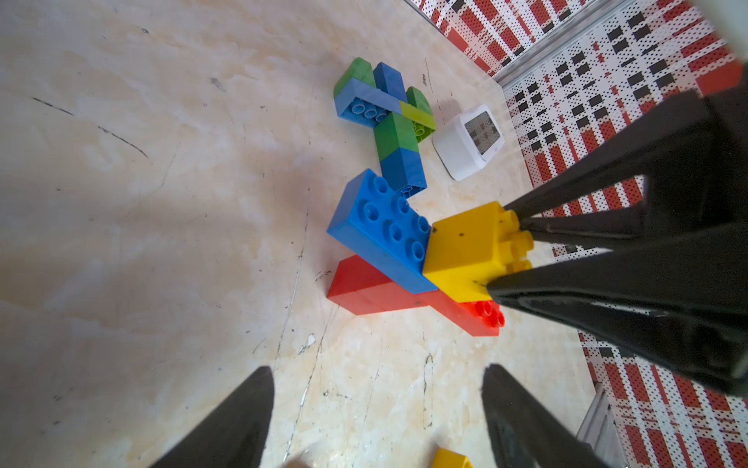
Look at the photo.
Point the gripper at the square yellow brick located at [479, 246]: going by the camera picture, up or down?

up

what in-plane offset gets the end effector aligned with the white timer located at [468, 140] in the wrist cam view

right: 12.0 cm; up: 3.1 cm

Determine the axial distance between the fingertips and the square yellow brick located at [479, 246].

3.9 cm

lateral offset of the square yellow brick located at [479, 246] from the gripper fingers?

right: 4.5 cm

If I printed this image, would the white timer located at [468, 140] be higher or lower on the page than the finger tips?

higher

